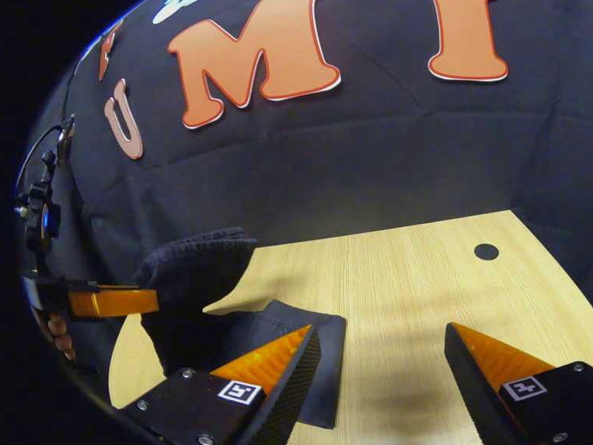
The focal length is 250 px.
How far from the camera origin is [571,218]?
0.334 metres

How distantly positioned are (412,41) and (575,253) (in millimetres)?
773

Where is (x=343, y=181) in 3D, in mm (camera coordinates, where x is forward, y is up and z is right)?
(489, 95, 92)

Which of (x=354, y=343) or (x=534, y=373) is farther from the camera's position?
(x=354, y=343)

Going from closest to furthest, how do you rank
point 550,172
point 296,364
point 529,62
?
point 296,364 → point 529,62 → point 550,172

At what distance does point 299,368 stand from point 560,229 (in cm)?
73.2

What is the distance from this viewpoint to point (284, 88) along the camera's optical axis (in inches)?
15.01

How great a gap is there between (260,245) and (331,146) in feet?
1.190

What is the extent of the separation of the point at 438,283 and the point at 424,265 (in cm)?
5.7

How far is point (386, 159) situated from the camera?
0.434m

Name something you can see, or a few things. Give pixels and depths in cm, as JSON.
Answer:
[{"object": "jeans", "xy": [327, 341], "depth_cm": 33.4}, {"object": "table", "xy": [404, 290], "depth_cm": 39.3}]

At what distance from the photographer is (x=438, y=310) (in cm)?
33.2

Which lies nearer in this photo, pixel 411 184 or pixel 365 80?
pixel 365 80

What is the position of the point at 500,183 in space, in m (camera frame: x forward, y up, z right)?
(0.400, 0.105, 0.438)

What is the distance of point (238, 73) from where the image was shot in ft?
1.243

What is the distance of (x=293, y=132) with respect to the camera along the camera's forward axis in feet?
1.441

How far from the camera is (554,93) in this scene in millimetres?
212

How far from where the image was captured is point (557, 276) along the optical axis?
26.3 cm
